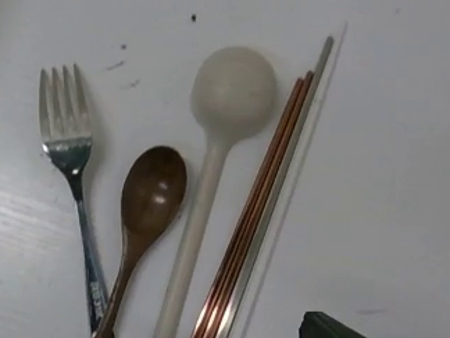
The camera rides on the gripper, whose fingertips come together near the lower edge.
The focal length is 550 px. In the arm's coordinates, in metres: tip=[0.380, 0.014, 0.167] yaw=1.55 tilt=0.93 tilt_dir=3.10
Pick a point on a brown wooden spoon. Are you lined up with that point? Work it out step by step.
Brown wooden spoon: at (138, 242)
Where the gripper would land if lowered straight down: (148, 303)
Offset right in the image ~ -0.006 m
Offset up in the image ~ 0.033 m
Image right, in the arm's axes = (cos(yaw), sin(yaw)) = (cos(1.55), sin(1.55)) = (0.021, 1.000)
Image up, in the arm's axes = (-sin(yaw), cos(yaw)) = (-1.000, 0.021)
Move = offset right * image right + offset up * image up = -0.006 * (0.021, 1.000) + 0.033 * (-1.000, 0.021) = (-0.033, -0.005) m
Goal = tip + move = (0.380, 0.014) + (-0.033, -0.005) = (0.347, 0.009) m
Distance to move = sqrt((-0.033)**2 + (-0.005)**2) = 0.033 m
Lined up (within 0.02 m)? 0.033 >= 0.02, so no
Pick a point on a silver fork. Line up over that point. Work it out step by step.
Silver fork: at (75, 173)
Where the gripper would land if lowered straight down: (148, 303)
Offset right in the image ~ -0.038 m
Offset up in the image ~ 0.069 m
Image right, in the arm's axes = (cos(yaw), sin(yaw)) = (cos(1.55), sin(1.55)) = (0.021, 1.000)
Image up, in the arm's axes = (-sin(yaw), cos(yaw)) = (-1.000, 0.021)
Move = offset right * image right + offset up * image up = -0.038 * (0.021, 1.000) + 0.069 * (-1.000, 0.021) = (-0.070, -0.037) m
Goal = tip + move = (0.380, 0.014) + (-0.070, -0.037) = (0.310, -0.023) m
Distance to move = sqrt((-0.070)**2 + (-0.037)**2) = 0.079 m
Lined up to begin with (within 0.02 m)? 0.079 >= 0.02, so no
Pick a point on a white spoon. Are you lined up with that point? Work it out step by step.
White spoon: at (214, 157)
Where the gripper would land if lowered straight down: (148, 303)
Offset right in the image ~ 0.036 m
Offset up in the image ~ 0.081 m
Image right, in the arm's axes = (cos(yaw), sin(yaw)) = (cos(1.55), sin(1.55)) = (0.021, 1.000)
Image up, in the arm's axes = (-sin(yaw), cos(yaw)) = (-1.000, 0.021)
Move = offset right * image right + offset up * image up = 0.036 * (0.021, 1.000) + 0.081 * (-1.000, 0.021) = (-0.080, 0.038) m
Goal = tip + move = (0.380, 0.014) + (-0.080, 0.038) = (0.300, 0.052) m
Distance to move = sqrt((-0.080)**2 + 0.038**2) = 0.089 m
Lined up (within 0.02 m)? 0.089 >= 0.02, so no
